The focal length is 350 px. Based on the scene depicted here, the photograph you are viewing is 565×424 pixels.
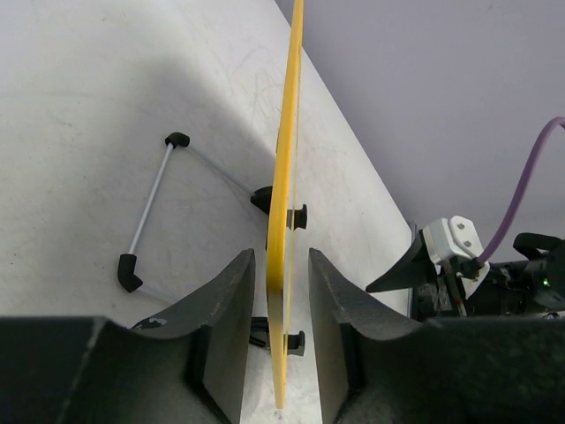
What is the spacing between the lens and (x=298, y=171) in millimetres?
500

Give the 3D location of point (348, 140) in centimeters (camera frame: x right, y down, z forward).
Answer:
(13.6, -16.5, 73.8)

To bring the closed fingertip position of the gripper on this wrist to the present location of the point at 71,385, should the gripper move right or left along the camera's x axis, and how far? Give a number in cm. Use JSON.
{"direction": "left", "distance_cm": 1.7}

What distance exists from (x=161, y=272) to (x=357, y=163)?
1.777ft

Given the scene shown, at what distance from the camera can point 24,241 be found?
0.648ft

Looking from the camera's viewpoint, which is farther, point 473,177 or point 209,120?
point 473,177

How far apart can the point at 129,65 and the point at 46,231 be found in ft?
0.61

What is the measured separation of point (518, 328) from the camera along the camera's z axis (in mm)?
33

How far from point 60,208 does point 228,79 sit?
0.959 feet

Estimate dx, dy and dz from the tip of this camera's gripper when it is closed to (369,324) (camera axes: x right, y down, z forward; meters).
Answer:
(0.019, 0.005, -0.078)

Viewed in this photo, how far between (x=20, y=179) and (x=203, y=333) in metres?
0.21

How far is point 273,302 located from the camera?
12.2cm

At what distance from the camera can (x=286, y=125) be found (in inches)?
6.35

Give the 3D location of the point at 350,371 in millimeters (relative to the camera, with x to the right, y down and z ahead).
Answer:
(10, 24, 53)

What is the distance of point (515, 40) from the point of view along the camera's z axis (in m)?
0.66

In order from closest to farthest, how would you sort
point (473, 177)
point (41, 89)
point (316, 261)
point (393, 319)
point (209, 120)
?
point (393, 319), point (316, 261), point (41, 89), point (209, 120), point (473, 177)

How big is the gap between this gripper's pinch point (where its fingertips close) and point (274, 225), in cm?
2.8

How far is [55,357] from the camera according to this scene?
0.03 metres

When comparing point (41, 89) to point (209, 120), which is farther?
point (209, 120)

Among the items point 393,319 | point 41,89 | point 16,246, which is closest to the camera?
point 393,319

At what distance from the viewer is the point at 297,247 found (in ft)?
1.37

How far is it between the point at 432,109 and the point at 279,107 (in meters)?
0.41

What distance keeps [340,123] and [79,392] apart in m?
0.75

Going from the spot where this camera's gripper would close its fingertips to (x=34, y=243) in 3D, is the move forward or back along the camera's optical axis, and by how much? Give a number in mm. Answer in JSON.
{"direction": "forward", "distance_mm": 52}

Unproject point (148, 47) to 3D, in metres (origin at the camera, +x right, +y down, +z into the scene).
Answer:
(-0.138, -0.174, 0.350)

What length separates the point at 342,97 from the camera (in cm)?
80.4

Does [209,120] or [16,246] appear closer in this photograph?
[16,246]
